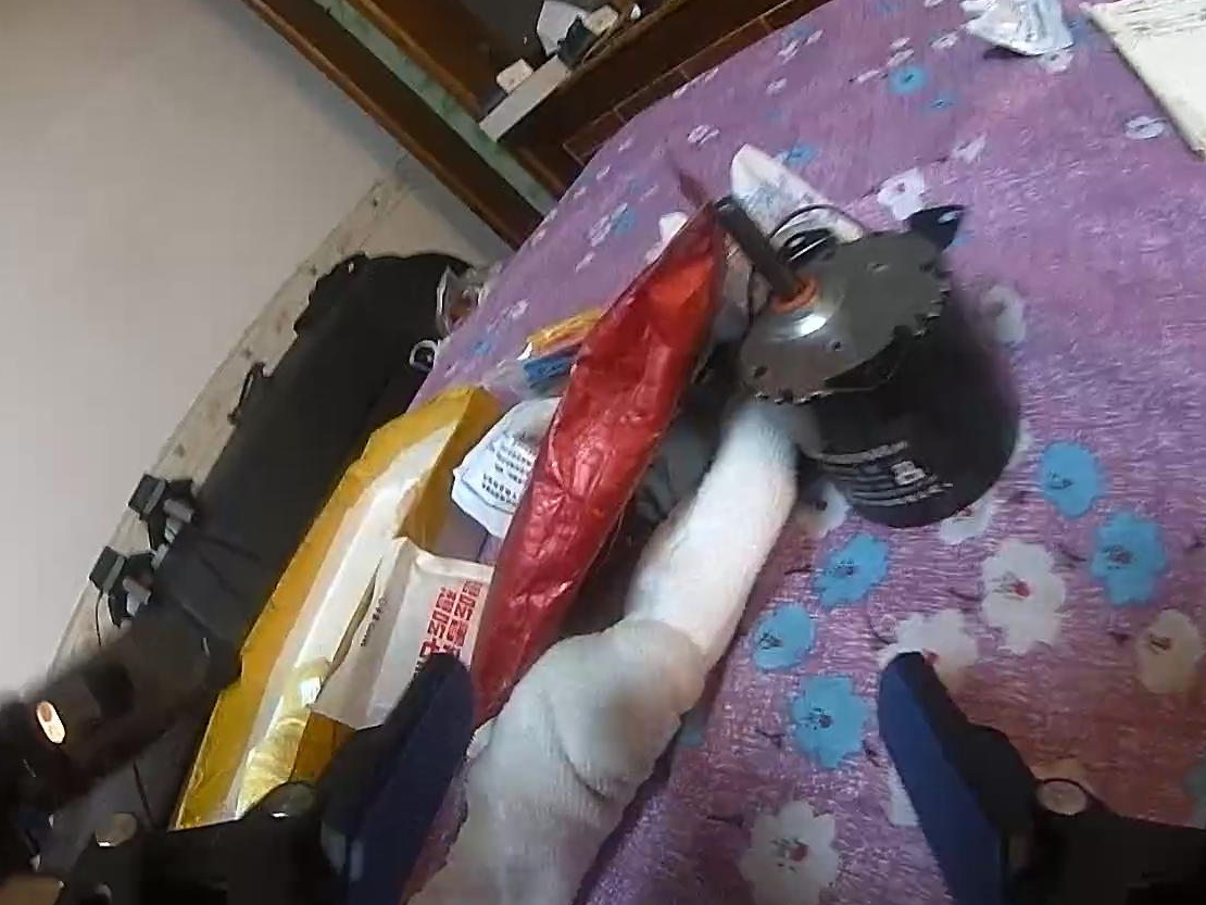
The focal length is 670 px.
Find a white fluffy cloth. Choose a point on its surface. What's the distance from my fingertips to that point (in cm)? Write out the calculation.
Where the fingertips would meet: pixel (682, 665), depth ≈ 12.9 cm
White fluffy cloth: pixel (591, 719), depth ≈ 15.3 cm
Forward = object depth − fingertip depth = 15.3 − 12.9 = 2.4 cm
Right of the fingertips ≈ -2.2 cm
Down from the fingertips ≈ 2.1 cm
Distance = √(forward² + right² + down²) = √(2.4² + (-2.2)² + 2.1²) = 3.9 cm
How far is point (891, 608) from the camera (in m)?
0.155
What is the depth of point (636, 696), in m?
0.155
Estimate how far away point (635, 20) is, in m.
1.092
